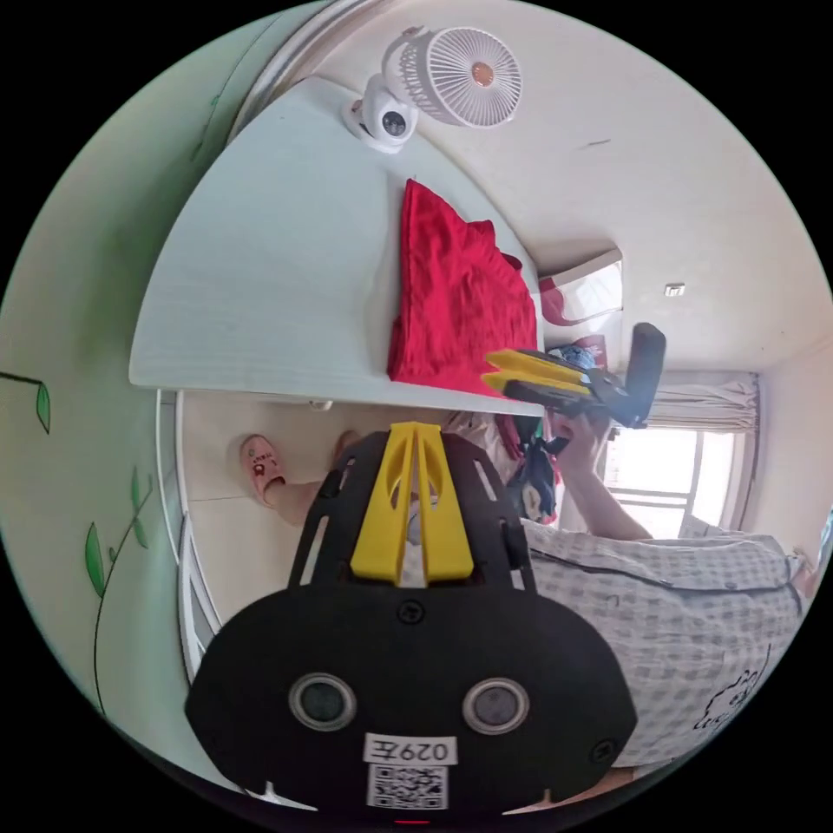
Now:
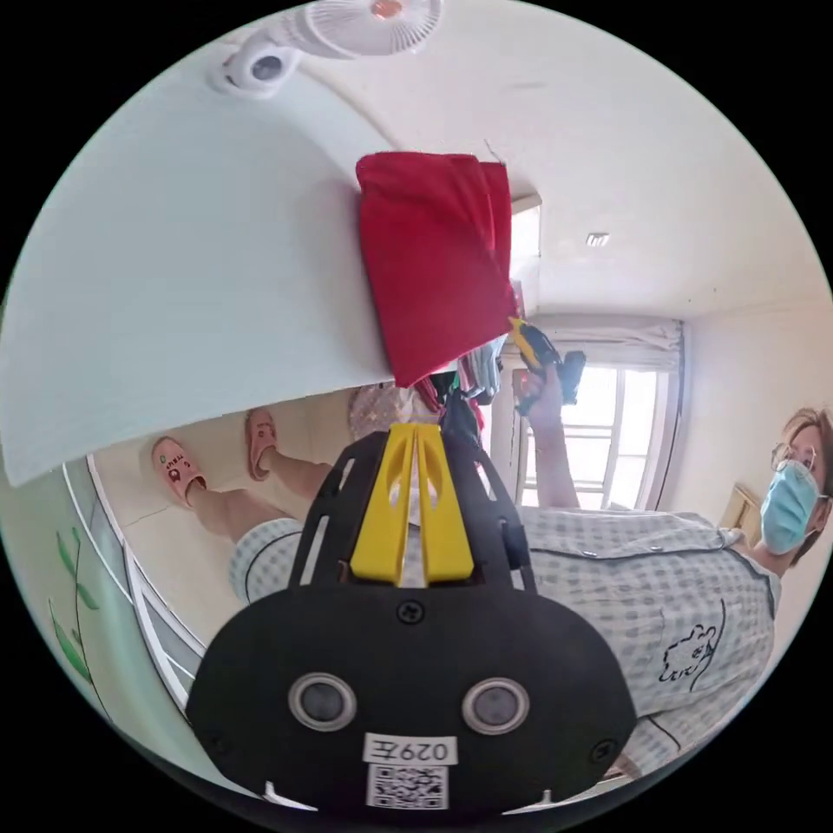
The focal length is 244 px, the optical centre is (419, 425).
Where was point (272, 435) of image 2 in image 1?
hidden
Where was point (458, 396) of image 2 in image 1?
[538, 446]
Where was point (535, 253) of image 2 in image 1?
[618, 307]
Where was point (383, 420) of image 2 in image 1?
hidden
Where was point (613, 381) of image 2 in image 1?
[692, 444]
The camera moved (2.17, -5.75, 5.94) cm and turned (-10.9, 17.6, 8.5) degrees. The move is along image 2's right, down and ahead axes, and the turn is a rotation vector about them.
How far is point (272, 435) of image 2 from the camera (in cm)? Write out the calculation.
Same point in image 1: hidden, so can't triangulate
Depth: about 77.7 cm
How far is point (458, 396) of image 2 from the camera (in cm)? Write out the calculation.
Same point in image 1: (538, 446)
Lens distortion: small
Corrected for the turn = (538, 446) rotated by (10.9, -17.6, -8.5) degrees = (454, 388)
Disparity in y = 388 - 396 = -8 px, too small to triangulate
Depth: about 117.6 cm
